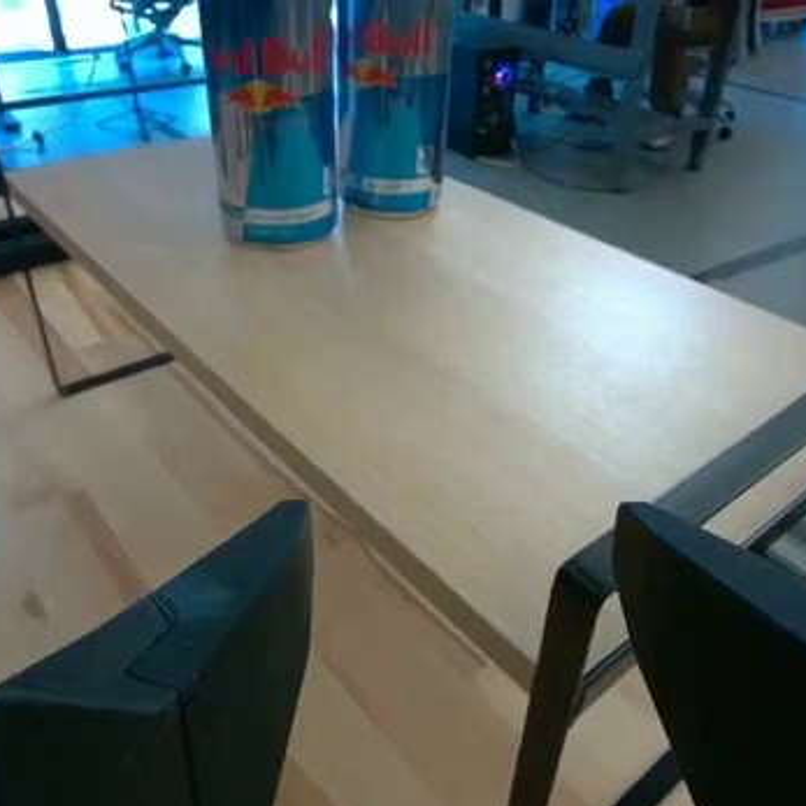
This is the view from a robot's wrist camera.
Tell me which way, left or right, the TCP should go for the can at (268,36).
left
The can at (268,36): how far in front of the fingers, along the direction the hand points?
22.5 cm
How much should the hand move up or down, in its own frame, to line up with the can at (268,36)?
up by 9.1 cm
